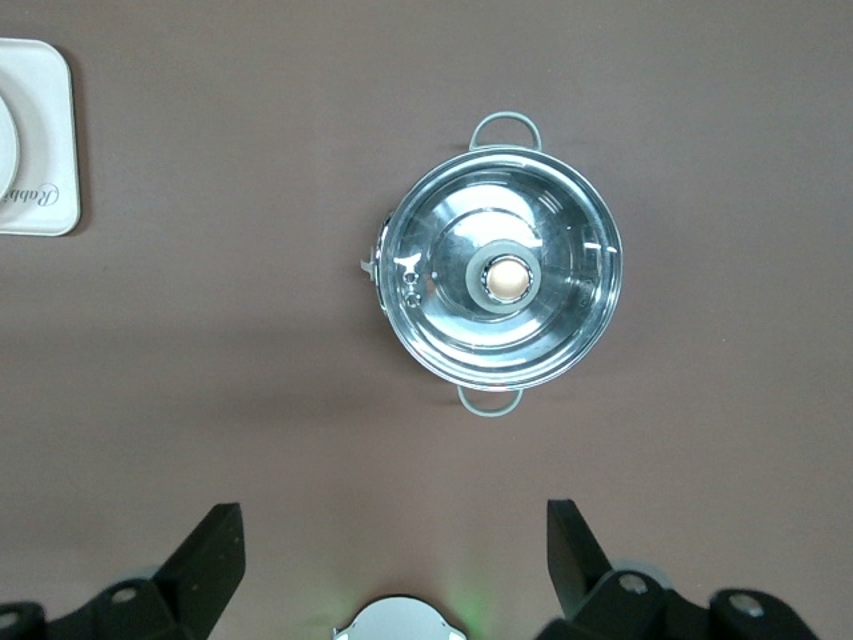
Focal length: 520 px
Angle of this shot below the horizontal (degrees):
80
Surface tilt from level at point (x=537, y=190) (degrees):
70
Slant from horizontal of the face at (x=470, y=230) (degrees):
13
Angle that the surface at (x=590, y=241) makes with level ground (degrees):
49
